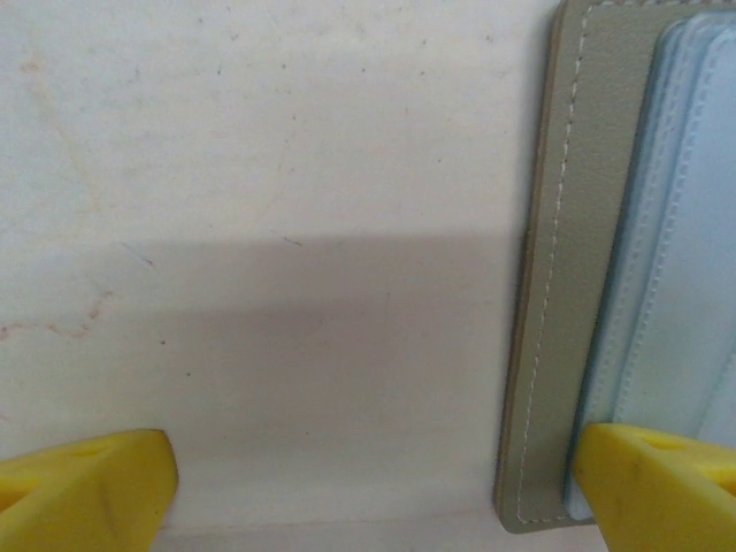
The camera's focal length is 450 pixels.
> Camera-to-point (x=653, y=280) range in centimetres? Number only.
7.1
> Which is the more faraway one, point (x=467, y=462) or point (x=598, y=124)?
point (x=467, y=462)
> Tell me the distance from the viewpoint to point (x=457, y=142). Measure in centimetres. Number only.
6.5
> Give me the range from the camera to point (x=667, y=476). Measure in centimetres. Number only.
6.8
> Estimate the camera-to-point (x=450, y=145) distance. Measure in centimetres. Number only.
6.6
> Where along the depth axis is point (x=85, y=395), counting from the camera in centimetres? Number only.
7.8
